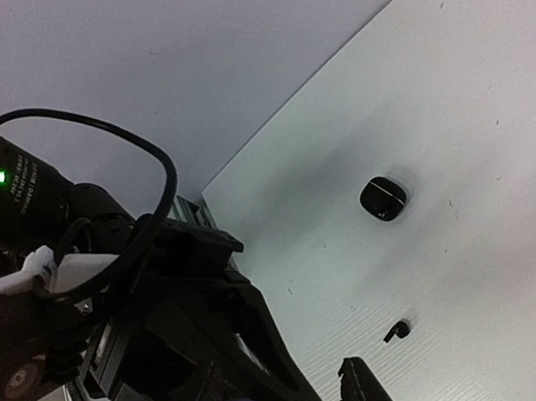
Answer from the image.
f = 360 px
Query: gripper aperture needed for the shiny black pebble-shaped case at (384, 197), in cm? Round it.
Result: 5cm
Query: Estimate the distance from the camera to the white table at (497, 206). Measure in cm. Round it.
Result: 34cm
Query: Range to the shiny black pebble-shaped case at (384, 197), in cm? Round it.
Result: 40cm
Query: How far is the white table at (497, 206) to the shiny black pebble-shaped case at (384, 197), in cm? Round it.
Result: 13cm
